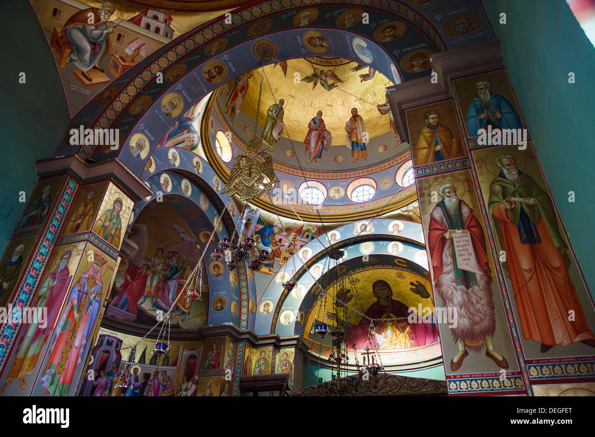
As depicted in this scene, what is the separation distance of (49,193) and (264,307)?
838 cm

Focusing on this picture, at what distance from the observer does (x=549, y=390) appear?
3.31 m

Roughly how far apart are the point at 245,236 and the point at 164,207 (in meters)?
2.88

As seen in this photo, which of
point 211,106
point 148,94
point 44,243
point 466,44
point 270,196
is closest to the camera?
point 466,44

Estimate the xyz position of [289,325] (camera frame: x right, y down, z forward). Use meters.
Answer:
(-0.31, 3.87, 13.85)

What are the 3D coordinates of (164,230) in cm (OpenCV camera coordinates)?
(-454, 40, 1314)

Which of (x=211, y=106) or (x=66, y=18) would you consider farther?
(x=211, y=106)

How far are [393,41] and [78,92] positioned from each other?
6.61 m

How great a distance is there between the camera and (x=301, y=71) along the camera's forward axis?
46.1ft

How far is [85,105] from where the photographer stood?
27.6 feet

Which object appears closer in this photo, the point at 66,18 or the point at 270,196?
the point at 66,18

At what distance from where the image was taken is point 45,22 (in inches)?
297

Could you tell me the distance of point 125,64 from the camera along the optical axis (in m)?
8.34

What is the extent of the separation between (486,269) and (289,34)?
6577 mm

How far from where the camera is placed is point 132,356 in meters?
11.5

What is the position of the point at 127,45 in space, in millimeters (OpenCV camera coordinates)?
(-3654, -3723, 8227)

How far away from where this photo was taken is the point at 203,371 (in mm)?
12117

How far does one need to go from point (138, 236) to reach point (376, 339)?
34.2 feet

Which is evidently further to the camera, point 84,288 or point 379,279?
point 379,279

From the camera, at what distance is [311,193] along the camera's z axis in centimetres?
1534

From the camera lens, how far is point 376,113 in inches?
577

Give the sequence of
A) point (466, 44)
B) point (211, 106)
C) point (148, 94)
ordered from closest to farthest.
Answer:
point (466, 44) → point (148, 94) → point (211, 106)

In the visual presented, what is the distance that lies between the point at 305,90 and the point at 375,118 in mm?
2861
